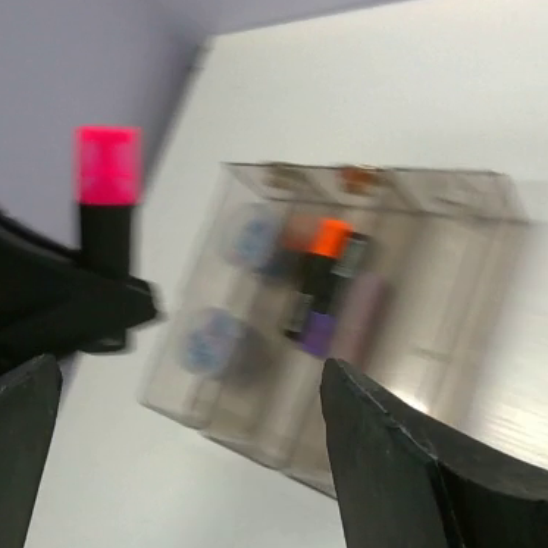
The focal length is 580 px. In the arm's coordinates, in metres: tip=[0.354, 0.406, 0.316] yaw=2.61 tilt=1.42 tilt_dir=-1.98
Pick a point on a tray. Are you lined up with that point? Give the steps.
Tray: pixel (462, 244)
Going straight down, the gripper lands at: (515, 510)
Error right in the picture ≈ 0.008 m (measured in the arm's xy plane; from this camera angle, the point appears left of the landing spot)
Error up in the picture ≈ 0.184 m
Picture right, in the arm's axes = (cos(yaw), sin(yaw)) = (cos(2.61), sin(2.61)) = (-0.862, 0.507)
Picture up, in the arm's axes = (-sin(yaw), cos(yaw)) = (-0.507, -0.862)
Move = error right × picture right + error up × picture up = 0.008 × (-0.862, 0.507) + 0.184 × (-0.507, -0.862) = (-0.100, -0.155) m
Goal = tip + move = (0.354, 0.406) + (-0.100, -0.155) = (0.254, 0.251) m
Length of the move = √((-0.100)² + (-0.155)²) = 0.184 m
Lined up (within 0.02 m)? 0.184 ≥ 0.02, so no
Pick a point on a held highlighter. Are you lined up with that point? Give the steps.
Held highlighter: pixel (106, 193)
Going straight down, the gripper lands at: (515, 510)
Error right in the picture ≈ -0.058 m
Error up in the picture ≈ 0.097 m
Picture right, in the arm's axes = (cos(yaw), sin(yaw)) = (cos(2.61), sin(2.61)) = (-0.862, 0.507)
Picture up, in the arm's axes = (-sin(yaw), cos(yaw)) = (-0.507, -0.862)
Move = error right × picture right + error up × picture up = -0.058 × (-0.862, 0.507) + 0.097 × (-0.507, -0.862) = (0.001, -0.113) m
Goal = tip + move = (0.354, 0.406) + (0.001, -0.113) = (0.355, 0.293) m
Length of the move = √(0.001² + (-0.113)²) = 0.113 m
Lined up (within 0.02 m)? 0.113 ≥ 0.02, so no
